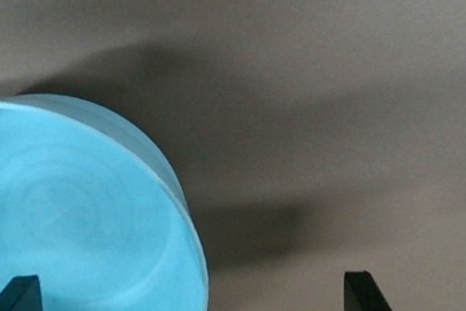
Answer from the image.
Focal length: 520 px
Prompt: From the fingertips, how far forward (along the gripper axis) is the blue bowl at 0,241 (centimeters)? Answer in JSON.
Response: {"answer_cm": 4.3}

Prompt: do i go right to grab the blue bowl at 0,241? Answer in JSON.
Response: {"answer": false}

